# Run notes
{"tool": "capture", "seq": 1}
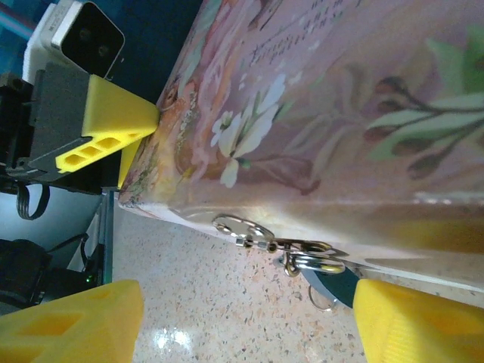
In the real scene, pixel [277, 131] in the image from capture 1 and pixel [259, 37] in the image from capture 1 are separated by 1.9 in, point to point.
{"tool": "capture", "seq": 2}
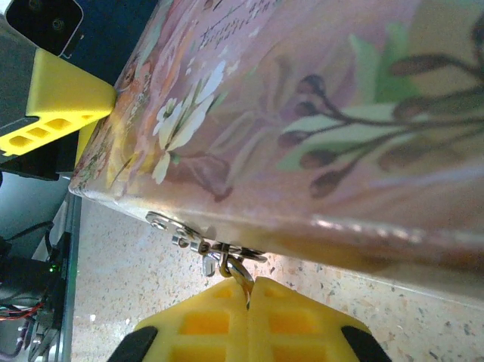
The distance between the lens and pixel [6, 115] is 5.4 in.
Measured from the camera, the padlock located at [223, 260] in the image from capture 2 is 3.7 in away.
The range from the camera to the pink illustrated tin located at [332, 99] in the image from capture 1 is 2.2 in.
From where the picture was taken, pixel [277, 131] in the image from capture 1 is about 2.6 in away.
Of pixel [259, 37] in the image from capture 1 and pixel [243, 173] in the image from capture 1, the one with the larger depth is pixel [259, 37] in the image from capture 1.
